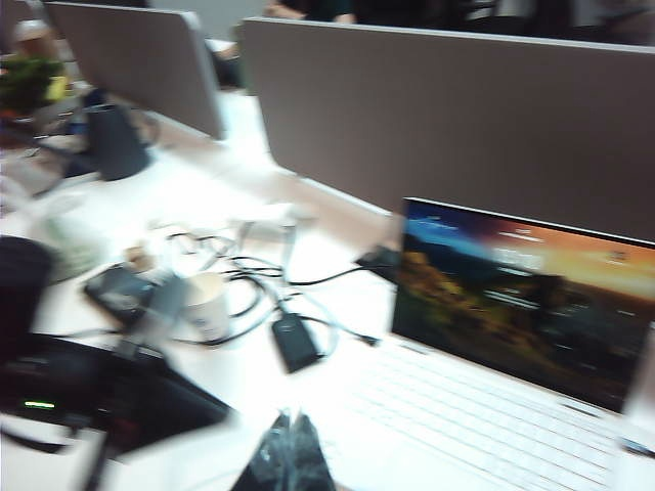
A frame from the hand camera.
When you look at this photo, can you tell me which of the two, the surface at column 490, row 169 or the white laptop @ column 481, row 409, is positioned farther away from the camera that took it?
The surface at column 490, row 169.

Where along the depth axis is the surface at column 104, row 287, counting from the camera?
81.8 cm.

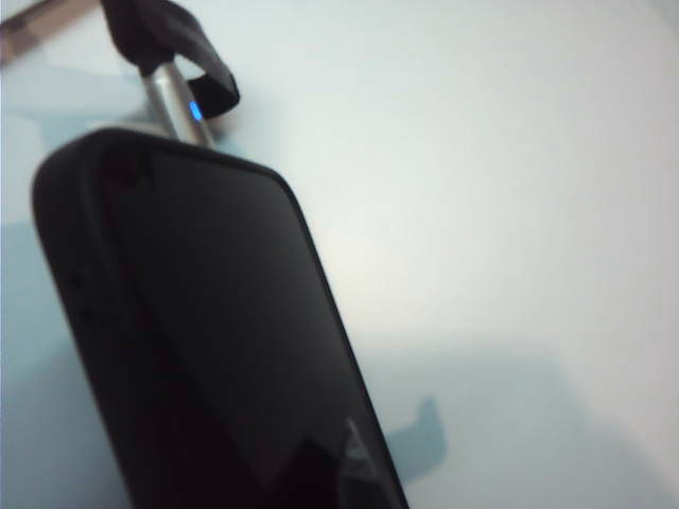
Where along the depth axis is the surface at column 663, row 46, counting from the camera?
30.5 cm.

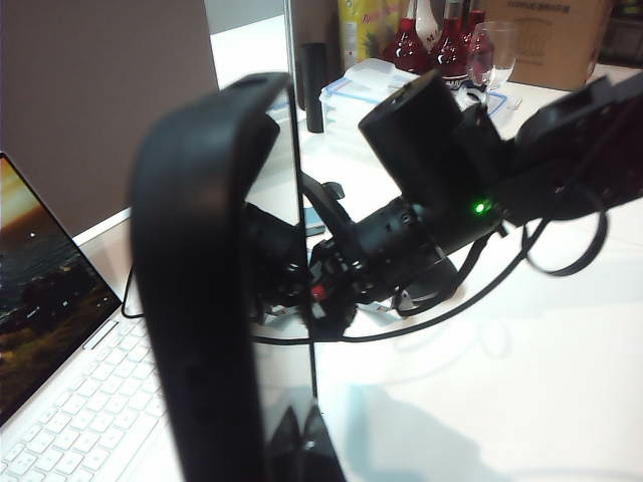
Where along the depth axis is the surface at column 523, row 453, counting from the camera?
38.2 cm.

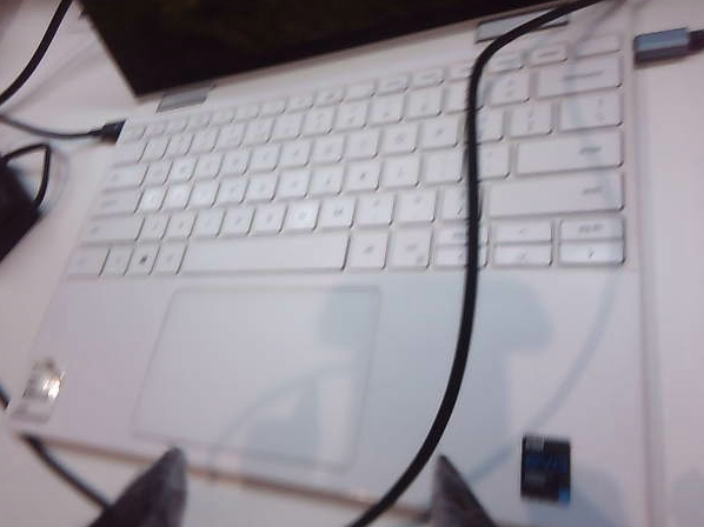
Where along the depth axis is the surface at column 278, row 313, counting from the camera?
23.6 cm.

